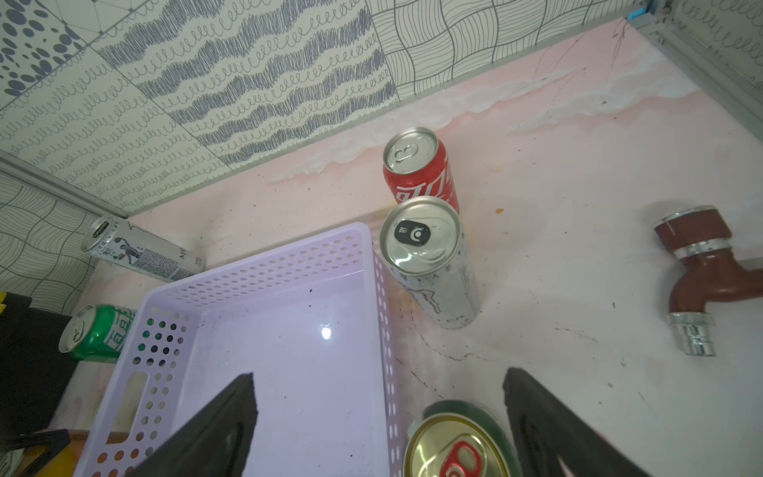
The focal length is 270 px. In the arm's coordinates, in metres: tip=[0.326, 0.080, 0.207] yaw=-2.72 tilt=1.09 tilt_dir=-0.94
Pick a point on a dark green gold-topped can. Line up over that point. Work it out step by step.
Dark green gold-topped can: at (458, 445)
Spot straight below the gripper: (430, 402)
Error right in the image ≈ 0.015 m
Error up in the image ≈ -0.019 m
Image right, in the arm's axes = (cos(yaw), sin(yaw)) = (cos(-2.72), sin(-2.72)) = (-0.912, -0.409)
Image up, in the arm's axes = (-sin(yaw), cos(yaw)) = (0.409, -0.912)
Move = error right × image right + error up × image up = 0.015 × (-0.912, -0.409) + (-0.019) × (0.409, -0.912) = (-0.021, 0.011) m
Goal = tip + move = (0.326, 0.080) + (-0.021, 0.011) = (0.305, 0.091) m
Length of the move = √((-0.021)² + 0.011²) = 0.024 m
Lined up already (within 0.02 m)? 0.024 ≥ 0.02, so no
